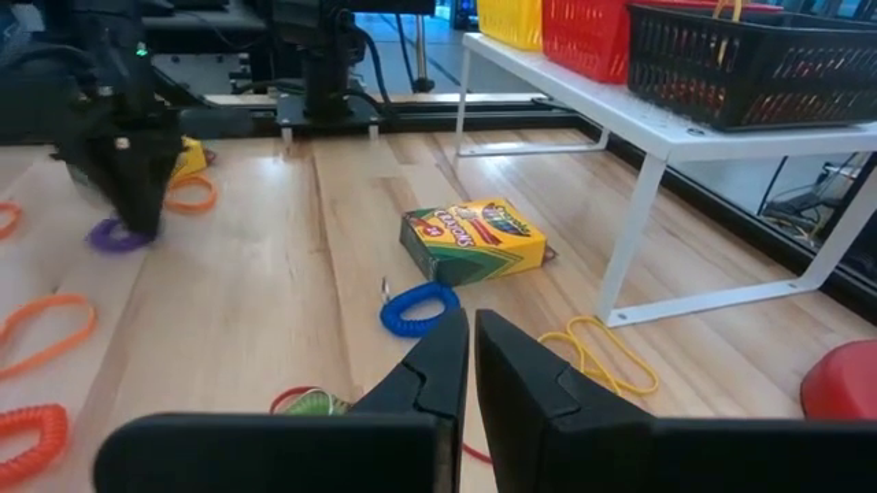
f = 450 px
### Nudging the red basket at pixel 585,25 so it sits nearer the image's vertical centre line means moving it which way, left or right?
left

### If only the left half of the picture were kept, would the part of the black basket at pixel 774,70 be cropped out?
yes

